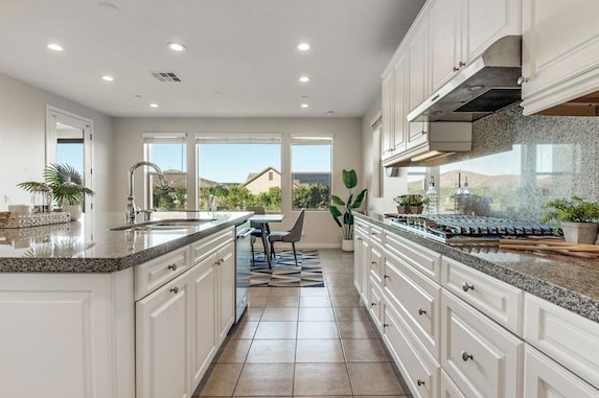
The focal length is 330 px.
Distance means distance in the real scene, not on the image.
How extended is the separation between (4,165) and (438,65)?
216 inches

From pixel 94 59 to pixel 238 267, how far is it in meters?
3.18

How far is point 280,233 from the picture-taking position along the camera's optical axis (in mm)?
5634

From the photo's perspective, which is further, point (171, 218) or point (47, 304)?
point (171, 218)

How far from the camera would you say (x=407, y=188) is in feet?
13.1

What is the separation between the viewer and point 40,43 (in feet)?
11.9

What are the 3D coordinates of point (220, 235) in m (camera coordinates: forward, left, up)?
(2.27, 0.54, -0.25)

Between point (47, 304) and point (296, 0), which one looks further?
point (296, 0)

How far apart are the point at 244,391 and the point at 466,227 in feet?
5.08

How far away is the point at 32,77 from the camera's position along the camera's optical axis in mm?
4671

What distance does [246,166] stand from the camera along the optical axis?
7173mm

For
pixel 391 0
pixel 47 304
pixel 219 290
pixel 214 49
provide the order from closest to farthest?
pixel 47 304 → pixel 219 290 → pixel 391 0 → pixel 214 49

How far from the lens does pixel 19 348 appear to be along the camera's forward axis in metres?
1.08

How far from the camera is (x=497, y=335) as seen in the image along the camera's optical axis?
97 centimetres

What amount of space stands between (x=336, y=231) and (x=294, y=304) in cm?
376

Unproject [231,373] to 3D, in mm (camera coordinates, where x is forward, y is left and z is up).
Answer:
(2146, 436, -1125)

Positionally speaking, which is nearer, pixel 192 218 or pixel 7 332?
pixel 7 332

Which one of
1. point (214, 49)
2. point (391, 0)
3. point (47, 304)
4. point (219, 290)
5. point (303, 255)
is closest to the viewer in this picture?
point (47, 304)

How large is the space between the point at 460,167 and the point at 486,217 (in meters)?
0.64

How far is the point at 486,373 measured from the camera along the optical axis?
3.36ft

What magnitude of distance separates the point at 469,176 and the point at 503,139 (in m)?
0.49

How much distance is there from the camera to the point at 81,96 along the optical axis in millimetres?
5576

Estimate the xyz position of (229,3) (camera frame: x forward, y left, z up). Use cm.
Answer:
(281, 59, 165)
